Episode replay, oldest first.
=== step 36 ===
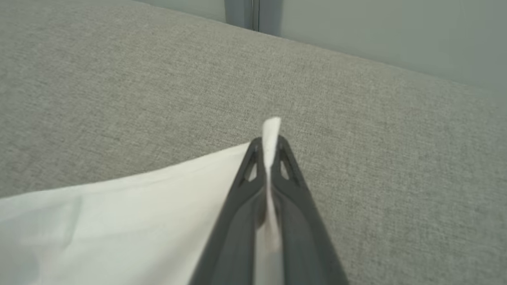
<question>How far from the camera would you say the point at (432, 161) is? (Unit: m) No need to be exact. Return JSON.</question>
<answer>{"estimate_m": 0.16}</answer>
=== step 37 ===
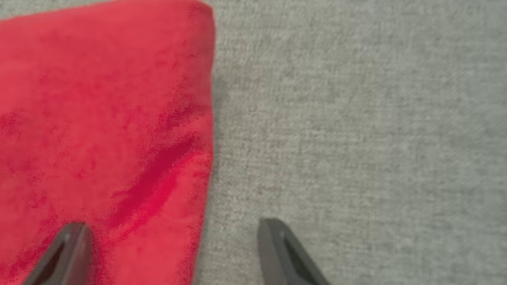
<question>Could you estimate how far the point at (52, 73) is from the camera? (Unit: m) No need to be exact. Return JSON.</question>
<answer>{"estimate_m": 0.11}</answer>
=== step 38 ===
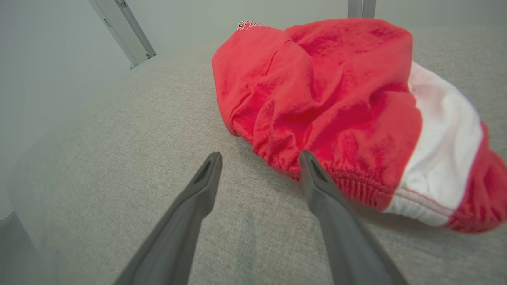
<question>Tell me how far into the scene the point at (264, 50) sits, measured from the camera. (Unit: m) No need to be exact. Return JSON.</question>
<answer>{"estimate_m": 0.18}</answer>
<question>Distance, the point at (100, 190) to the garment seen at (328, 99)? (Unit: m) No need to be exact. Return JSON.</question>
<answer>{"estimate_m": 0.25}</answer>
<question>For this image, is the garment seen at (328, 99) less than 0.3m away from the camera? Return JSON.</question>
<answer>{"estimate": true}</answer>
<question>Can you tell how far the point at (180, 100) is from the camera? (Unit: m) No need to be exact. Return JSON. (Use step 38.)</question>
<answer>{"estimate_m": 0.28}</answer>
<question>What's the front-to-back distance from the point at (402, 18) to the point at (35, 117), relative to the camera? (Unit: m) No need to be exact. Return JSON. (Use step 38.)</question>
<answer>{"estimate_m": 0.21}</answer>
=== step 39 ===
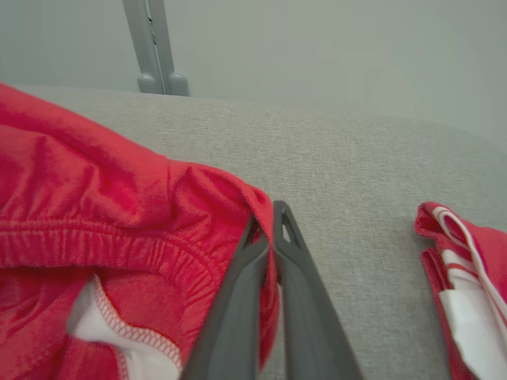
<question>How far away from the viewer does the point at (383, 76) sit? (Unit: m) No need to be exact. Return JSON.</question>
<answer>{"estimate_m": 0.56}</answer>
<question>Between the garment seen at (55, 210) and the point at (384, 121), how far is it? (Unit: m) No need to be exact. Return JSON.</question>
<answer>{"estimate_m": 0.31}</answer>
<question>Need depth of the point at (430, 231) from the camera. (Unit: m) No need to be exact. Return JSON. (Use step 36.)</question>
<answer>{"estimate_m": 0.14}</answer>
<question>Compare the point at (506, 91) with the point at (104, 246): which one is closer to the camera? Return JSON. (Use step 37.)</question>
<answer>{"estimate": "point at (104, 246)"}</answer>
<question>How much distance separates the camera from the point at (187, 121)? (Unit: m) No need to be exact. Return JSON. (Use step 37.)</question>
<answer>{"estimate_m": 0.11}</answer>
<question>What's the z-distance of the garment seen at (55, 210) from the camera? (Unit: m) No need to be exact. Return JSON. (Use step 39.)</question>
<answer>{"estimate_m": 0.12}</answer>
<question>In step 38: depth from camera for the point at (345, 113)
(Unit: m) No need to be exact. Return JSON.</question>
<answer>{"estimate_m": 0.11}</answer>
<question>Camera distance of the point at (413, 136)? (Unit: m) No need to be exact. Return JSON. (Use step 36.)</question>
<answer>{"estimate_m": 0.17}</answer>
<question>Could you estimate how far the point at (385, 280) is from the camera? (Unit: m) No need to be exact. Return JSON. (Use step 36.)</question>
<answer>{"estimate_m": 0.13}</answer>
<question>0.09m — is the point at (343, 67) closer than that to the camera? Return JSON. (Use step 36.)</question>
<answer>{"estimate": false}</answer>
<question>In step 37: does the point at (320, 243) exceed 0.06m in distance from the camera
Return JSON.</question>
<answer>{"estimate": true}</answer>
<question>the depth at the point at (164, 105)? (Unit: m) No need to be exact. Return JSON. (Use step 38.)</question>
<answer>{"estimate_m": 0.28}</answer>
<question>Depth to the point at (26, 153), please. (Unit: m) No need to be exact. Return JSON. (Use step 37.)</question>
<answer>{"estimate_m": 0.10}</answer>
